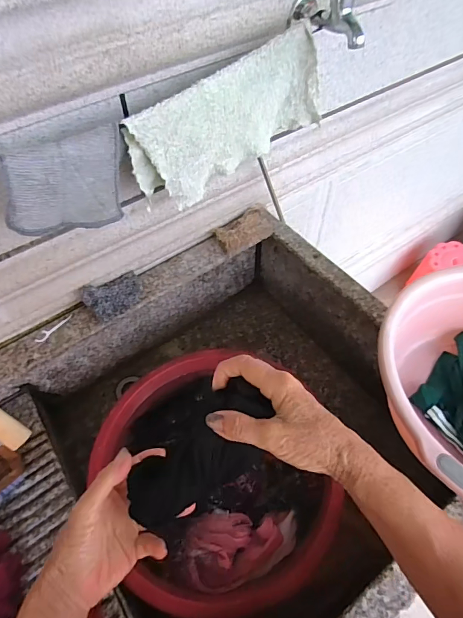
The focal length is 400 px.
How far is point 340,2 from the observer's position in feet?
1.55

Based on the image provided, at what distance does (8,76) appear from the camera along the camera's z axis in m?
0.39

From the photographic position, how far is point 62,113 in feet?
1.52

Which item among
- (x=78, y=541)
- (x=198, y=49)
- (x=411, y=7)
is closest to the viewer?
(x=78, y=541)

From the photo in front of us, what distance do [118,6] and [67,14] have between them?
0.05 meters

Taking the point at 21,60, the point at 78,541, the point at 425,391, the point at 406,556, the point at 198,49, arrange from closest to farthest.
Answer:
the point at 406,556 → the point at 78,541 → the point at 21,60 → the point at 198,49 → the point at 425,391

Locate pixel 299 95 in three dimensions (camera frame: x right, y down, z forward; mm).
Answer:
(96, -302, 565)

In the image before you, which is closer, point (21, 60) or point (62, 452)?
point (21, 60)

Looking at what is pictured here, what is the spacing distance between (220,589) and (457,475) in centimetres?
36.7

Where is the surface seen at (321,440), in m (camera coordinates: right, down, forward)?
(0.067, 0.099, 0.300)

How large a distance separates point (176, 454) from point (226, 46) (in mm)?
583

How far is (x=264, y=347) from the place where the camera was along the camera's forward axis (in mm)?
858

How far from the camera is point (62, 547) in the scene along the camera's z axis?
32.3 centimetres

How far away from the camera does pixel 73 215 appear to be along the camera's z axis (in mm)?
484

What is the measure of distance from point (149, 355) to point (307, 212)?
1.568 feet

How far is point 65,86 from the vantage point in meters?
0.42

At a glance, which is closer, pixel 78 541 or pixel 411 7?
pixel 78 541

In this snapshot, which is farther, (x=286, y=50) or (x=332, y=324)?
(x=332, y=324)

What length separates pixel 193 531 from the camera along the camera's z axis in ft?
1.92

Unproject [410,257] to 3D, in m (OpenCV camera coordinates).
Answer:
(0.704, -0.203, 1.570)

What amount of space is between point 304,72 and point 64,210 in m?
0.37

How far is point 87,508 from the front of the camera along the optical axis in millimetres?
336

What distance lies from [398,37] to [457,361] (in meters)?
0.57
